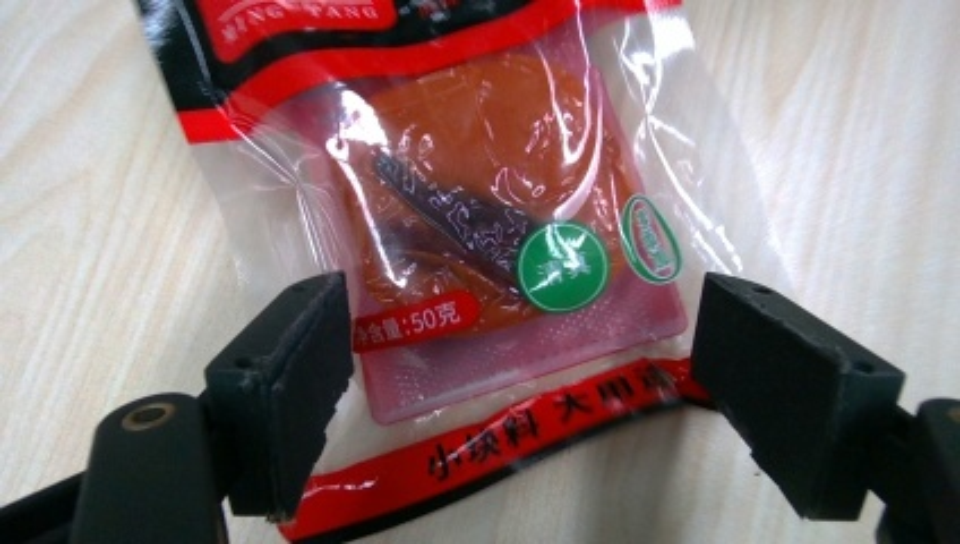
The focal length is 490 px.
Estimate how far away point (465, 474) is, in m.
0.104
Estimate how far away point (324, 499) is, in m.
0.096
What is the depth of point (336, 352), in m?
0.082
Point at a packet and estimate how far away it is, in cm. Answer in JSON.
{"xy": [444, 150], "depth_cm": 8.4}
